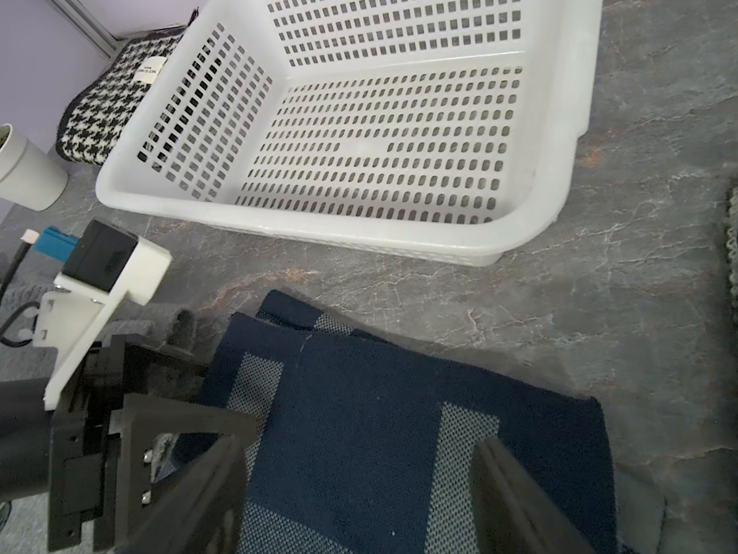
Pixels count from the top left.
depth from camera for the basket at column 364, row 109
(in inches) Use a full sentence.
The depth of the basket is 14.8 in.
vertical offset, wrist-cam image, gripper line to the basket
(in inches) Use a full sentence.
In the wrist view, the vertical jog that puts the tool tip in line with the basket is 1.2 in up.
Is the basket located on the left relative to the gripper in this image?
No.
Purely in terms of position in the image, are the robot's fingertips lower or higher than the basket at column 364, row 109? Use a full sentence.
The robot's fingertips are lower in the image.
